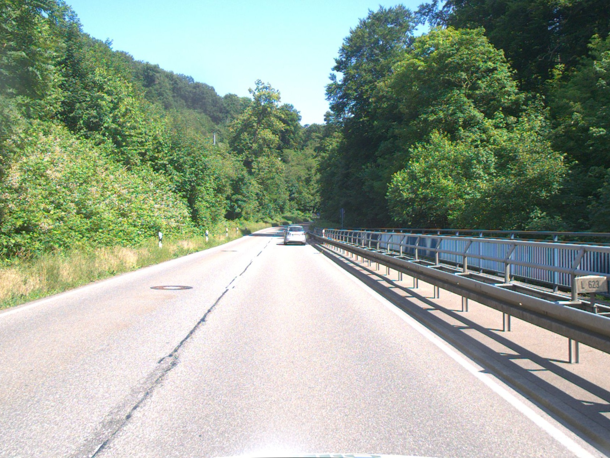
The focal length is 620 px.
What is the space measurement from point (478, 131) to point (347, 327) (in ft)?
116

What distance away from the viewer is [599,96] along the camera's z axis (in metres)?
37.7

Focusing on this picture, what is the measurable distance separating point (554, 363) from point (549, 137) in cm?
3075

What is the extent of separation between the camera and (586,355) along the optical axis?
6.98m

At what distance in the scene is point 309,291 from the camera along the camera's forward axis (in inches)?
579

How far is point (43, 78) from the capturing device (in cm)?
1266

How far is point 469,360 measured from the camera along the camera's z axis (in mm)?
7284

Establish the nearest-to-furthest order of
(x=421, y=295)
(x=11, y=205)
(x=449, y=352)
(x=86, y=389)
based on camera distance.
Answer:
(x=86, y=389) < (x=449, y=352) < (x=421, y=295) < (x=11, y=205)

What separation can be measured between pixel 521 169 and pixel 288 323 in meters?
24.3

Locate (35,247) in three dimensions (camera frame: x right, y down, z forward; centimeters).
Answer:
(-725, 46, 1651)

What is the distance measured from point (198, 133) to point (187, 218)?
748cm

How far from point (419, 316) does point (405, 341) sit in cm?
210

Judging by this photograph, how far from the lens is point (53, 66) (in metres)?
12.8

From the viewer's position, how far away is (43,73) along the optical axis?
12.6 metres

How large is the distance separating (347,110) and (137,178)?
1742 inches

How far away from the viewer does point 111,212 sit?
26.7m

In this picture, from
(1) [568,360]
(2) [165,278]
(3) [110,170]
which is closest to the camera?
(1) [568,360]

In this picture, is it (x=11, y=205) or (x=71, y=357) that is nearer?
(x=71, y=357)

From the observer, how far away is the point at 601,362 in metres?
6.73

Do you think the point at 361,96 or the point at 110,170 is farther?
the point at 361,96

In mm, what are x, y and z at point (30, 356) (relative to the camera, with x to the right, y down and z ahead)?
(-3263, 1446, 7304)

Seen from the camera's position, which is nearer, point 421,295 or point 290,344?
point 290,344

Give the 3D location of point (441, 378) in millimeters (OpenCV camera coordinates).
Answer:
(1427, 1484, 6461)
